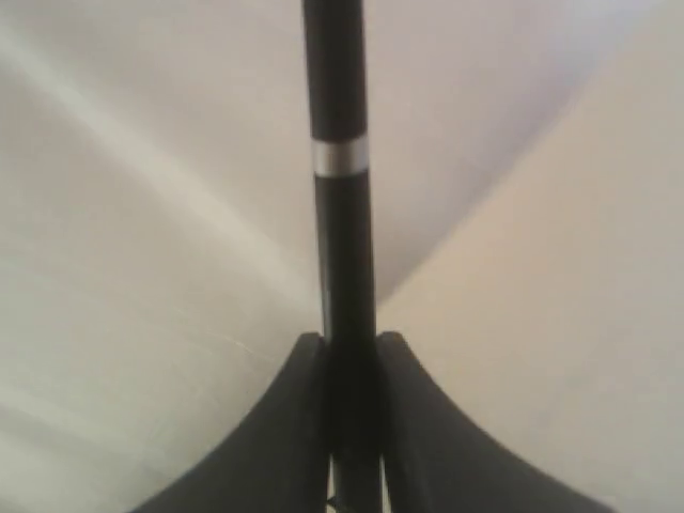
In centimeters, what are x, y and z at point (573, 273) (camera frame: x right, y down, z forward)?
(18.6, 3.2, 42.4)

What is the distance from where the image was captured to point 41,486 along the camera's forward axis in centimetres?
103.2

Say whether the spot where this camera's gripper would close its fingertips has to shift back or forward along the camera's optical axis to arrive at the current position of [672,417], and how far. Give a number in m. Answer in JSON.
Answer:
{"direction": "forward", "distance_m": 0.190}

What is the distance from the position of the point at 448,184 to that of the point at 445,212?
0.136ft

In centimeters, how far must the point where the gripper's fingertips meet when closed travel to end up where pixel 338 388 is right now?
1.8

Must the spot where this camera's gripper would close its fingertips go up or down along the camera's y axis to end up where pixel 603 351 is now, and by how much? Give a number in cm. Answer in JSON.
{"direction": "down", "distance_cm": 4.8}

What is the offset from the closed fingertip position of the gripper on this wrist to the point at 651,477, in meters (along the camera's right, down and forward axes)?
(0.176, 0.106, 0.184)

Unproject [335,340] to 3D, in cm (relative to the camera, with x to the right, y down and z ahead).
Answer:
(-0.1, 2.0, 10.0)

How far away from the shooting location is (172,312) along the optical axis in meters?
0.78

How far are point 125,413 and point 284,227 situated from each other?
1.570 ft

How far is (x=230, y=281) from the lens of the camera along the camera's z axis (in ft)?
2.47

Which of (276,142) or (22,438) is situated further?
(22,438)

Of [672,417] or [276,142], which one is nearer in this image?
[672,417]

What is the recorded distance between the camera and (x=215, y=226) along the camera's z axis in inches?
27.53

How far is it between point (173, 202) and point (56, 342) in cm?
33.0

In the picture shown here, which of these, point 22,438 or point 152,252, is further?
point 22,438

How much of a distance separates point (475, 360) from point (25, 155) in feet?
1.85

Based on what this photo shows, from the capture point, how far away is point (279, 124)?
2.053 feet

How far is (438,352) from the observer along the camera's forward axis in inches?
20.40

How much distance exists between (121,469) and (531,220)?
0.91m

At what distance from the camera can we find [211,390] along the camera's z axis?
885 millimetres

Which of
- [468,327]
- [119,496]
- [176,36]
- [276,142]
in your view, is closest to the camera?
[468,327]

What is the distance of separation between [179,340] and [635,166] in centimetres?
66.1

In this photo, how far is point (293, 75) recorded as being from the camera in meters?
0.59

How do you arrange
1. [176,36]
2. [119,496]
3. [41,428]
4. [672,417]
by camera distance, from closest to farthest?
1. [672,417]
2. [176,36]
3. [41,428]
4. [119,496]

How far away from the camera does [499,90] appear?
24.58 inches

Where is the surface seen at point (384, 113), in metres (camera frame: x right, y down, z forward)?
(0.052, -0.143, 0.630)
